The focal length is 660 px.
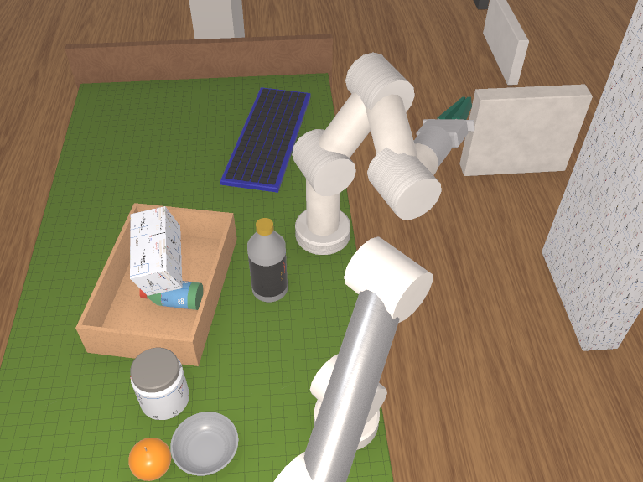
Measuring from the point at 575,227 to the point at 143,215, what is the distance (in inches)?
54.51

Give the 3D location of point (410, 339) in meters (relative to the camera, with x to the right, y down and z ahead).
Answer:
(0.277, 0.306, 2.049)

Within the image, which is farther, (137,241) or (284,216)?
(284,216)

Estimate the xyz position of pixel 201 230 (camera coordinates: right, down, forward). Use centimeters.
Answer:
(-24.1, -2.0, 131.8)

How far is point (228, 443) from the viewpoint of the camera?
40.59 inches

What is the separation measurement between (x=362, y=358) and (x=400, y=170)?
0.336 m

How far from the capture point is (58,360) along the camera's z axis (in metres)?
1.140

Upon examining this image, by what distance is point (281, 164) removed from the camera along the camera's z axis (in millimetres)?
1462

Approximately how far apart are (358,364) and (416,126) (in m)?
2.081

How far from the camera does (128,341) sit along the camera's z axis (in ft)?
3.623

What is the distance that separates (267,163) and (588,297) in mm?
1095

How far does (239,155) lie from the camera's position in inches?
58.36

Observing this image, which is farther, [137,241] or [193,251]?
[193,251]

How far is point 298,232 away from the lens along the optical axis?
1300mm

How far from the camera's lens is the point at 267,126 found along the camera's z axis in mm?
1553

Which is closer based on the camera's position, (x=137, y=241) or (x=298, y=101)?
(x=137, y=241)

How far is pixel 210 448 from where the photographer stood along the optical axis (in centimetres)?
103.0
